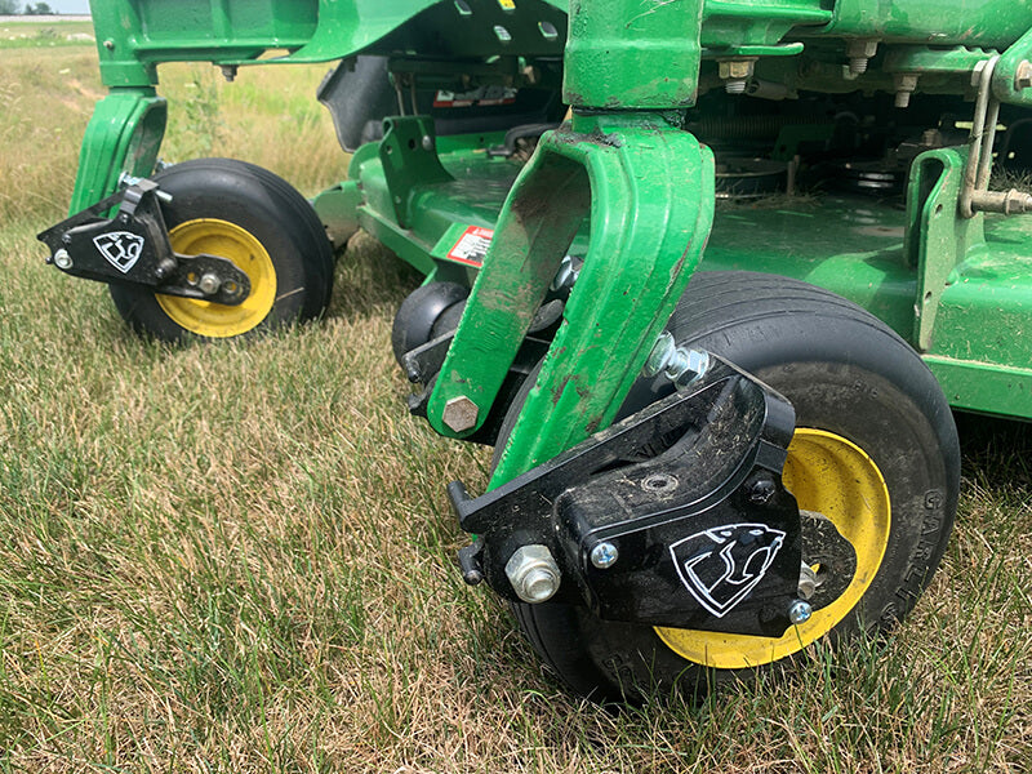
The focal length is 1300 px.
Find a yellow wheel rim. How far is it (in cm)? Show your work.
Position in the image: (852, 514)
Edge pixels: (733, 668), (867, 457)
Apparent size = √((867 - 733)² + (668 - 457)²) = 250 px
Real size ≈ 17.8 cm
Distance = focal length × real size / apparent size = 1300 × 17.8 / 250 = 92.6 cm
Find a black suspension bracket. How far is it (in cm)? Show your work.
Position in the image: (655, 516)
Edge pixels: (459, 557), (790, 493)
Apparent size = √((790 - 459)² + (557 - 493)²) = 337 px
Real size ≈ 21.5 cm
Distance = focal length × real size / apparent size = 1300 × 21.5 / 337 = 82.9 cm
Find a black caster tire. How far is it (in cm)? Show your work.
Position in the image: (828, 470)
Edge pixels: (639, 698), (894, 334)
Apparent size = √((894 - 639)² + (698 - 334)²) = 444 px
Real size ≈ 30.9 cm
Distance = focal length × real size / apparent size = 1300 × 30.9 / 444 = 90.5 cm
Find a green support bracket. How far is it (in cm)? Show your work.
Position in the image: (606, 292)
Edge pixels: (493, 485), (663, 121)
Apparent size = √((663 - 493)² + (485 - 121)²) = 402 px
Real size ≈ 26.5 cm
Distance = focal length × real size / apparent size = 1300 × 26.5 / 402 = 85.7 cm
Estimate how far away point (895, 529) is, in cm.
92.4
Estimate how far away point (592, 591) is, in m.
0.817
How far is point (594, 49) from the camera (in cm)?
85.3
